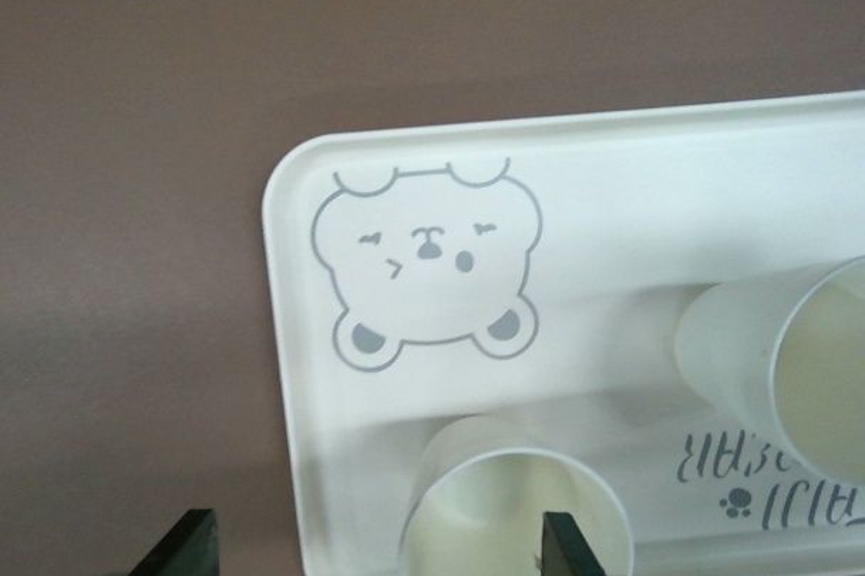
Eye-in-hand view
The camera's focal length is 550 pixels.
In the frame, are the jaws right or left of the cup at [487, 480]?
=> Left.
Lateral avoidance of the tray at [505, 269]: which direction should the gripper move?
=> Left.
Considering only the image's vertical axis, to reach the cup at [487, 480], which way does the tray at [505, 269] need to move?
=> Down.
